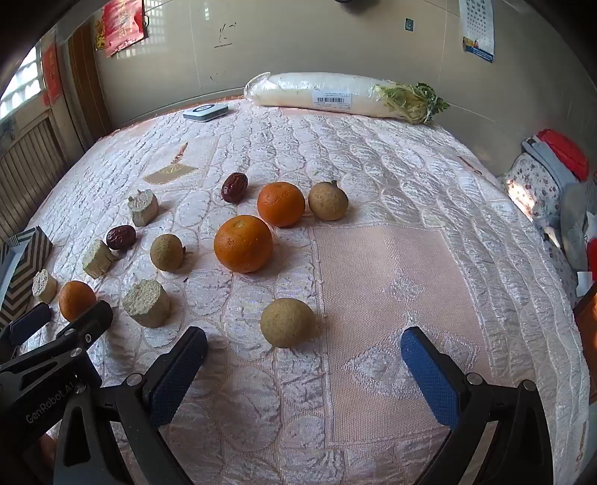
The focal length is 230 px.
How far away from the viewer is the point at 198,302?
12.4 centimetres

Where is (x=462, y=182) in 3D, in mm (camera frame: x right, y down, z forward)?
(178, -90, 194)

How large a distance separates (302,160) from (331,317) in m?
0.16

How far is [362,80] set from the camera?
259 mm

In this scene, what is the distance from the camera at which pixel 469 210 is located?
0.561 feet

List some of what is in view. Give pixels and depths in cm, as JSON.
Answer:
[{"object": "tan longan", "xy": [287, 323], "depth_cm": 9.8}]

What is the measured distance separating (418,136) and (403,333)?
30.6 cm

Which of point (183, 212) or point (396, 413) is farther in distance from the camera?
point (183, 212)

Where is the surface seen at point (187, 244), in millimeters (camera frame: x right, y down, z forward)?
(-80, -15, 151)

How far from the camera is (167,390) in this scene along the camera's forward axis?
6.5 centimetres

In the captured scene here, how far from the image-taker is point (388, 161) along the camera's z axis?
21.5 centimetres

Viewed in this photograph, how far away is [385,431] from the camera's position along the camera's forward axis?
0.08m

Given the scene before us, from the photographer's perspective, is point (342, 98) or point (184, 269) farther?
point (342, 98)

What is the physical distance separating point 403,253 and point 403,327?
5.2cm

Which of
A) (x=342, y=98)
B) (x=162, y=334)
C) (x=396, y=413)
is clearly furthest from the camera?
(x=342, y=98)

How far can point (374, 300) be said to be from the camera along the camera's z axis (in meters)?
0.12

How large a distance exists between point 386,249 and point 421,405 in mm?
99

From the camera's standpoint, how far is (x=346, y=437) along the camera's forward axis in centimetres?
8.2
